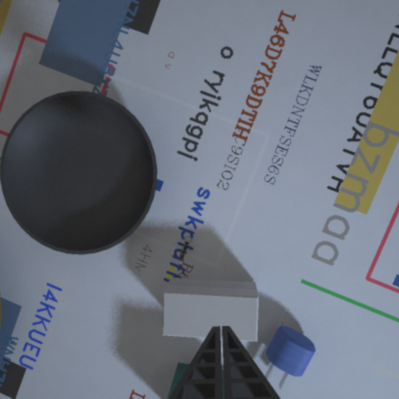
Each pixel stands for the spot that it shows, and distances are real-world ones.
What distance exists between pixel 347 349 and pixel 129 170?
0.227m

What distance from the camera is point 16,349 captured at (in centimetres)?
27.0

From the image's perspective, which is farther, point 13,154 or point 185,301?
point 13,154

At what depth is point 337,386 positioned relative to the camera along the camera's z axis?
0.791ft

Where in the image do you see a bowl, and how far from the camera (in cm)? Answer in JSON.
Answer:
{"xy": [78, 172], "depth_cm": 25.3}

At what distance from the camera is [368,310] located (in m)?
0.236

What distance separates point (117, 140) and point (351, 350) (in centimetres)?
25.3

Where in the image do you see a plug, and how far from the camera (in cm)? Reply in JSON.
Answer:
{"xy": [289, 353], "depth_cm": 22.1}

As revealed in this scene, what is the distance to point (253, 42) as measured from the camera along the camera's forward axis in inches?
9.34

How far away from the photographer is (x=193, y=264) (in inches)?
9.83

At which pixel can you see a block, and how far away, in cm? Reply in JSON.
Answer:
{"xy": [209, 308], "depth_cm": 21.5}

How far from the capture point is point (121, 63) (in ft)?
0.818

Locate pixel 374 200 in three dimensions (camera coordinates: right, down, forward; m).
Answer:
(0.137, 0.000, 0.232)

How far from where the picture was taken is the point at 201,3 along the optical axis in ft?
0.788

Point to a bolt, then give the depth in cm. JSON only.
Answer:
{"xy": [185, 247], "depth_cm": 24.5}

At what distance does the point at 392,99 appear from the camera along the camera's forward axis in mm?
228

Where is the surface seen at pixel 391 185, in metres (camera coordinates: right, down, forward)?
(0.150, -0.011, 0.230)

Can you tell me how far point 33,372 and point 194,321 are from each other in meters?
0.165

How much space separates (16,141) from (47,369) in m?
0.195
